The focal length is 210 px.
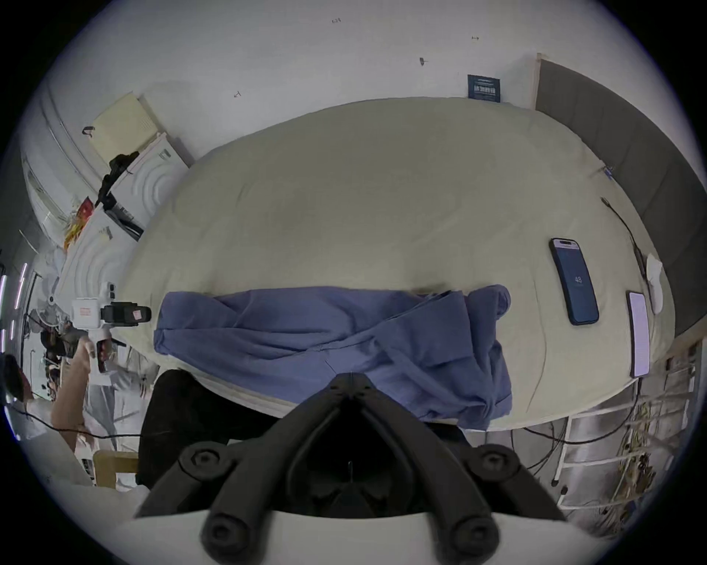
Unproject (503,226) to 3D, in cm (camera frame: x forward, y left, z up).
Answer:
(28.0, -24.6, 9.3)

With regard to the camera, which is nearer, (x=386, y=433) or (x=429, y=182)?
(x=386, y=433)

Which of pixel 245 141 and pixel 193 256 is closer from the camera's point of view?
pixel 193 256

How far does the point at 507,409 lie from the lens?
161 mm

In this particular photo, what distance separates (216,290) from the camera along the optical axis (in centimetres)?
35.6

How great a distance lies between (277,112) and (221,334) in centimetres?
120.7

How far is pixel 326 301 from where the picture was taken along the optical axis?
281 mm

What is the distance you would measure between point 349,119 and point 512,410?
89.6cm

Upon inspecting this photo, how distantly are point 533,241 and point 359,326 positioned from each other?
0.310 m

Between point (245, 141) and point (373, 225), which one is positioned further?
point (245, 141)

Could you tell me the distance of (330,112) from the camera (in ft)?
2.392

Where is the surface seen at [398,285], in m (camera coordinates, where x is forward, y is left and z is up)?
(0.280, -0.061, -0.004)

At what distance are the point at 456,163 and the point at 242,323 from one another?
51.0cm

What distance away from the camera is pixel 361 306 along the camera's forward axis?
26.9 cm

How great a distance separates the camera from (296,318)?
0.909ft

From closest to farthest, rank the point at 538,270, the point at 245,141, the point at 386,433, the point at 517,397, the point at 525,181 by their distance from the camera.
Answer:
the point at 386,433
the point at 517,397
the point at 538,270
the point at 525,181
the point at 245,141

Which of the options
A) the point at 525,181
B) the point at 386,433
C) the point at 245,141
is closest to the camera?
the point at 386,433

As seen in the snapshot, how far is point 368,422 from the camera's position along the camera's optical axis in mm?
72

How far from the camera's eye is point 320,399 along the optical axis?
0.079m

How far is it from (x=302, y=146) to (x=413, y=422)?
2.347 ft

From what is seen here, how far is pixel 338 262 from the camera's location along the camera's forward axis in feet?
1.047

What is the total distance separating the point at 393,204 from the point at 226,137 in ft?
4.487

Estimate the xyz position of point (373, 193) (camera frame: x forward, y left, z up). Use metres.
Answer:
(0.373, -0.038, 0.170)
